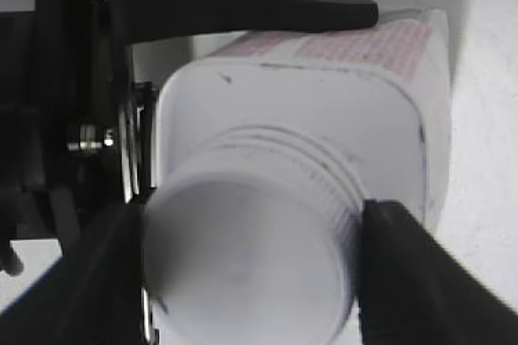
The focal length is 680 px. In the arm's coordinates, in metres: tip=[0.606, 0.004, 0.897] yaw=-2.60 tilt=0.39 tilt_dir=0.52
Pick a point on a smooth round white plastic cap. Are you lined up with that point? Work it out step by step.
Smooth round white plastic cap: at (247, 277)
Spot straight below the gripper: (254, 254)
Gap right in the picture: about 0.000 m
Gap up in the picture: about -0.001 m
Picture right, in the arm's axes = (cos(yaw), sin(yaw)) = (cos(-2.60), sin(-2.60)) = (-0.857, -0.516)
Picture up, in the arm's axes = (-sin(yaw), cos(yaw)) = (0.516, -0.857)
Move = gap right * picture right + gap up * picture up = 0.000 * (-0.857, -0.516) + (-0.001) * (0.516, -0.857) = (-0.001, 0.001) m
Goal = tip + move = (0.606, 0.004) + (-0.001, 0.001) = (0.605, 0.005) m
Length of the move = sqrt((-0.001)^2 + 0.001^2) = 0.001 m
Lined up (within 0.02 m)? 0.001 < 0.02, so yes
